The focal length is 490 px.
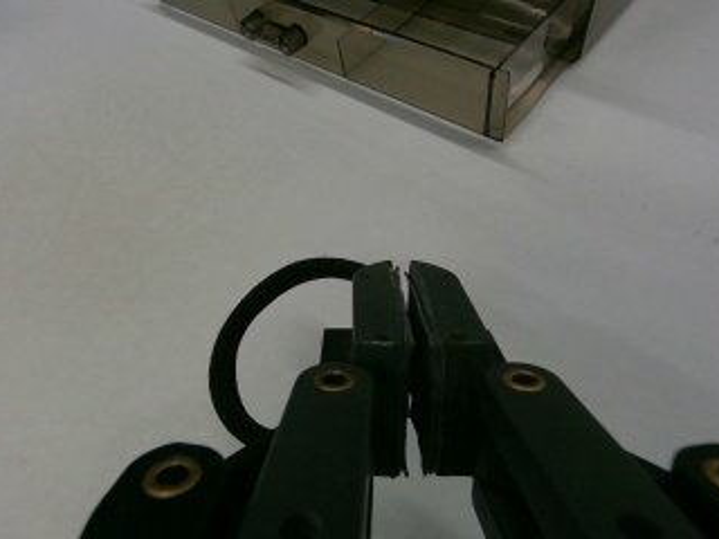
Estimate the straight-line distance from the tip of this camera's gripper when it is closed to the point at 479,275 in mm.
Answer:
56

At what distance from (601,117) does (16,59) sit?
0.311 m

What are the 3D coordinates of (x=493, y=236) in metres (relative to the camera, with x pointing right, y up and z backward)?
(0.045, 0.011, -0.166)

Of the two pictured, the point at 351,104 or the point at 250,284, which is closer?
the point at 250,284

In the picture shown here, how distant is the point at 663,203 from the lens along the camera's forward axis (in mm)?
163

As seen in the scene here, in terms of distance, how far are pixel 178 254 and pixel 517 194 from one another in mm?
126

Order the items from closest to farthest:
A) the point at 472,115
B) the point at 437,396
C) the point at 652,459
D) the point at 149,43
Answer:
the point at 437,396, the point at 652,459, the point at 472,115, the point at 149,43

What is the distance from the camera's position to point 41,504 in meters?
0.140

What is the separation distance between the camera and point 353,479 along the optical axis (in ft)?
0.171

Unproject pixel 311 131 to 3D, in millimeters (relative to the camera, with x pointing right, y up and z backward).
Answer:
(-21, 59, -208)

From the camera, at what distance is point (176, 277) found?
17.7cm

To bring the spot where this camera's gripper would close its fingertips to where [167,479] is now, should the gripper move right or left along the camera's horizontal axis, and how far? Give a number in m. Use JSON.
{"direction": "left", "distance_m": 0.031}

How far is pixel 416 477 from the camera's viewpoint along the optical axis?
0.128 meters

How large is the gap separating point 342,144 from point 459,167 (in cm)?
4.9

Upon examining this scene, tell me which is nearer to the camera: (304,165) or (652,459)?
(652,459)

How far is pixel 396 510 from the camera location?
0.125m

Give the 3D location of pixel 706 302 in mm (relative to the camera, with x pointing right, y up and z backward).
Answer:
(102, -10, -143)

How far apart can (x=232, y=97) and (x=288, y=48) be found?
0.037 meters

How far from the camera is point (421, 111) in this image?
20.4 cm

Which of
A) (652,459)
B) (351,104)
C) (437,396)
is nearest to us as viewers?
(437,396)

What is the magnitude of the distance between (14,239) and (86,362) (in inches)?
3.02

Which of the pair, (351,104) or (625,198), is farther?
(351,104)

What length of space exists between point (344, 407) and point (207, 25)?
0.872 ft

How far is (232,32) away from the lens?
0.259m

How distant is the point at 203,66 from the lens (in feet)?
0.809

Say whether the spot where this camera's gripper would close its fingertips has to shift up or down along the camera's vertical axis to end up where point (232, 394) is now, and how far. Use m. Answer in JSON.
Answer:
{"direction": "down", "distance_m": 0.021}

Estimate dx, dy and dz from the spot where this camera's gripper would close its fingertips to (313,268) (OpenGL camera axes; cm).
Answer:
(-2.2, 0.7, -2.6)
